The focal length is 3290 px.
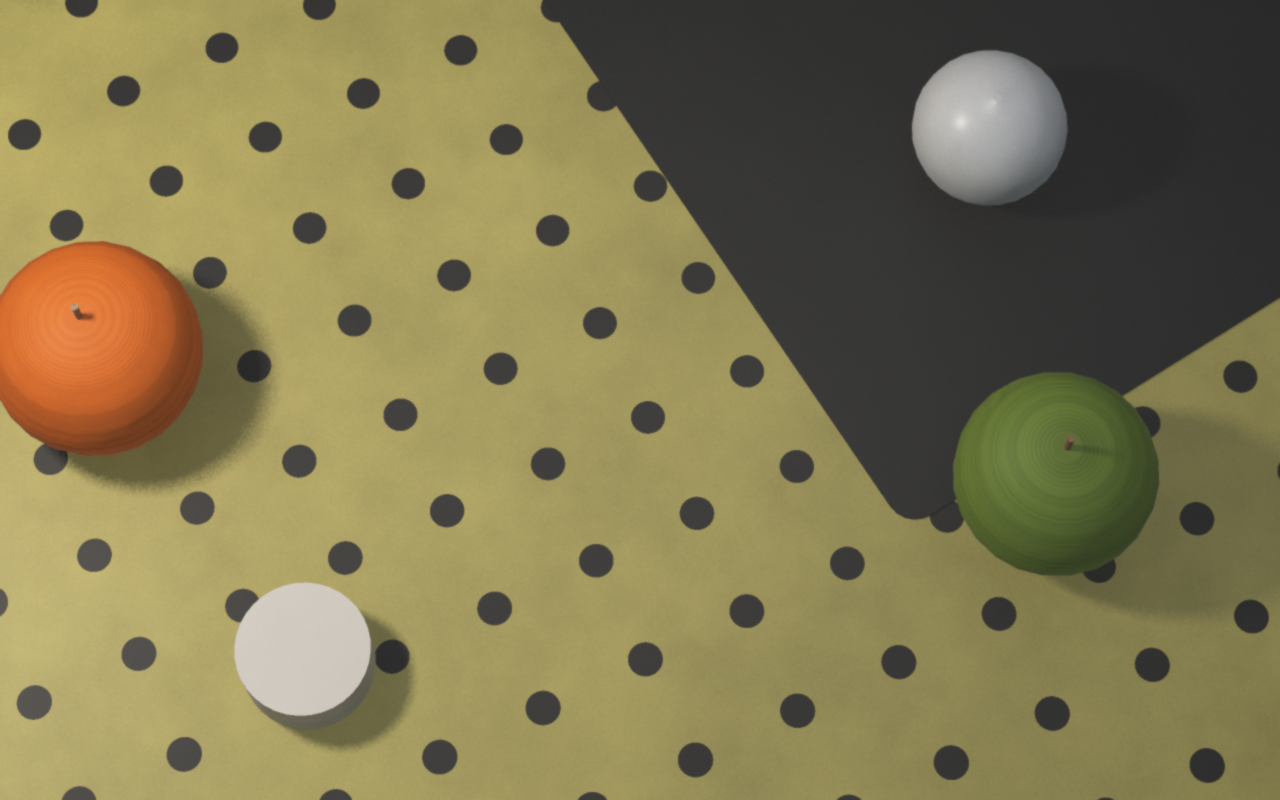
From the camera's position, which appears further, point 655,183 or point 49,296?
point 655,183

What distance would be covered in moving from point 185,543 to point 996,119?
0.33m

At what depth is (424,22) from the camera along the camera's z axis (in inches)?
49.41

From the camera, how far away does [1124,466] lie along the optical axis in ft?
3.73

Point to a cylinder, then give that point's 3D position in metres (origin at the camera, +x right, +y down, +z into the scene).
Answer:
(305, 655), at (-0.117, 0.090, 1.157)

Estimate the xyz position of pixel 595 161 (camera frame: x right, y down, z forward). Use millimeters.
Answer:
(-17, -90, 1238)

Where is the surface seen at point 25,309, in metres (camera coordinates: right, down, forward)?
(-0.214, -0.032, 1.150)

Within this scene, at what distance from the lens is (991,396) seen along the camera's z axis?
116.3 cm

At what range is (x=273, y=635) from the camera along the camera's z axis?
1159 mm

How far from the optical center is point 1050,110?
1.19m

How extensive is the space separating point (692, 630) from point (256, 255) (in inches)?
8.50

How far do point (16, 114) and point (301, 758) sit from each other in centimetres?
27.2

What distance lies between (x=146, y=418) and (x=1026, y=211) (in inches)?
13.19

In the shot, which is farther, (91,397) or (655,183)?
(655,183)

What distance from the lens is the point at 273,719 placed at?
1171 millimetres

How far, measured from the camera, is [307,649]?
1158mm

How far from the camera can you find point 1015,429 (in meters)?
1.14
